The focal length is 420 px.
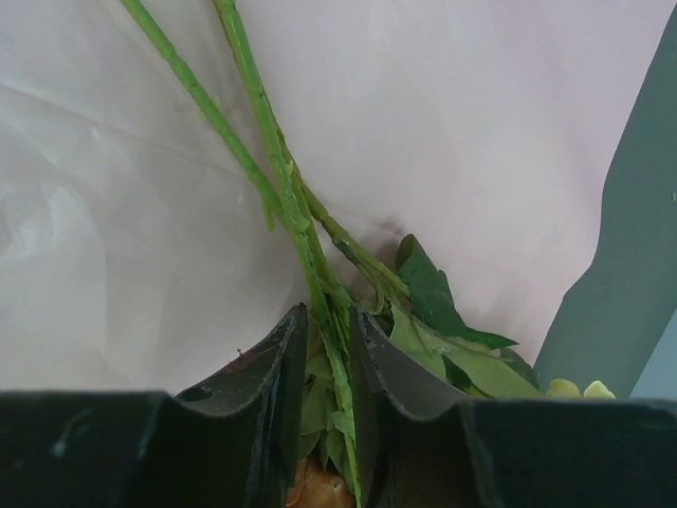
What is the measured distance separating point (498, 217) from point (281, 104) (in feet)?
0.457

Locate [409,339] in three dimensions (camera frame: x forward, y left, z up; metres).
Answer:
(0.152, -0.026, -0.030)

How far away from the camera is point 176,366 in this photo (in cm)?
15.5

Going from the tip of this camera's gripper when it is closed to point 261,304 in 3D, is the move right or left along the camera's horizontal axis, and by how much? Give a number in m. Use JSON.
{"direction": "left", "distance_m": 0.027}

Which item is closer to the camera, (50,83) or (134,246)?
(50,83)

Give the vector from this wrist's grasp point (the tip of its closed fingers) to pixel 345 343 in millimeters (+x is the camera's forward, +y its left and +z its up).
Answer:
(6, -6, -12)

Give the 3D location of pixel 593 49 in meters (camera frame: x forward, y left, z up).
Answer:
(0.239, -0.149, 0.122)

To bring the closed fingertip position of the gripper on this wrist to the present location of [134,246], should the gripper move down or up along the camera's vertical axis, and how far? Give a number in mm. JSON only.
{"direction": "up", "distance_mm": 24}

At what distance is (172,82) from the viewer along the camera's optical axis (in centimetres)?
13.2

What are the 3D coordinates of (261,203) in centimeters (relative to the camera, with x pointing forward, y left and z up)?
(15.7, 2.9, 2.0)

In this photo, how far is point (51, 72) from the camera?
0.380 feet

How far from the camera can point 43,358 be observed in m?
0.132

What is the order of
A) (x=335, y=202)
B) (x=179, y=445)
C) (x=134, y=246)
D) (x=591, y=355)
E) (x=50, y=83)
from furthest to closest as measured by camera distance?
1. (x=591, y=355)
2. (x=335, y=202)
3. (x=134, y=246)
4. (x=50, y=83)
5. (x=179, y=445)

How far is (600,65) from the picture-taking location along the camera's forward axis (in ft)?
0.808

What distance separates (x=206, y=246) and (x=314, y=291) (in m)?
0.042

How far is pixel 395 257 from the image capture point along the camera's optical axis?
0.198 meters

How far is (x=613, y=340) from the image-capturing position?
35.1 cm

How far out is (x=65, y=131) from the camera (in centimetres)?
12.0

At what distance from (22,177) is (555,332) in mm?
313

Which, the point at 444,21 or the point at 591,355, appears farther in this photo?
the point at 591,355

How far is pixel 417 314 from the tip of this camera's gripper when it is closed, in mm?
41

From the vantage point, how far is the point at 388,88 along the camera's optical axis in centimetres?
17.3

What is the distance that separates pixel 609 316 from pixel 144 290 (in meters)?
0.351

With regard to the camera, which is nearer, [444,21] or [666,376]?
[444,21]

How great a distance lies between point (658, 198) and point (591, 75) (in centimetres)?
15.4

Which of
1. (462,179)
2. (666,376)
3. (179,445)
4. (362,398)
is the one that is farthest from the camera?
(666,376)

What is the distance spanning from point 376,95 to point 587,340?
271 millimetres
